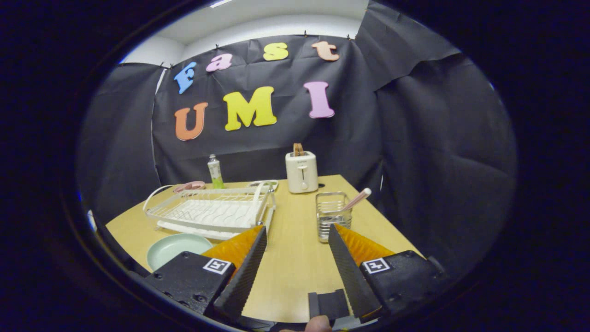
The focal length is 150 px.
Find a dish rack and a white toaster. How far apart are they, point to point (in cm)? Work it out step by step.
Dish rack: pixel (214, 213), depth: about 39.5 cm
White toaster: pixel (302, 166), depth: about 55.8 cm
Difference in the image plane: about 32.9 cm
Depth difference = 55.8 - 39.5 = 16.3 cm
Total distance = sqrt(difference in the image plane^2 + depth difference^2) = sqrt(32.9^2 + 16.3^2) = 36.7 cm
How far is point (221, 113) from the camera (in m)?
0.791
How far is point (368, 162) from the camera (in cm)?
88.5
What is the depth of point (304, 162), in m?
0.559
